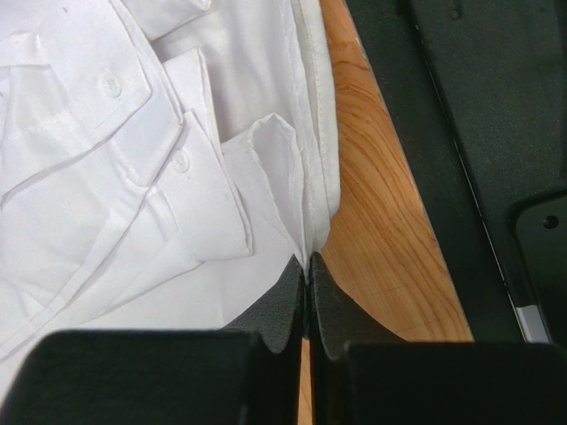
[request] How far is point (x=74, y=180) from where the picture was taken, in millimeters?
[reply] ~230 mm.
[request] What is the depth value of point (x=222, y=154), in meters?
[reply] ~0.204 m.
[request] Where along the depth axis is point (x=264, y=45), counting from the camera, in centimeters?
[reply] ~18.2 cm.
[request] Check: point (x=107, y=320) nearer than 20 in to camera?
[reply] Yes.
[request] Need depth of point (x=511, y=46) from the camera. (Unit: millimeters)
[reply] ~156 mm.
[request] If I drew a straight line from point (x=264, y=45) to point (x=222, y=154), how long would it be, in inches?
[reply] ~2.3 in.
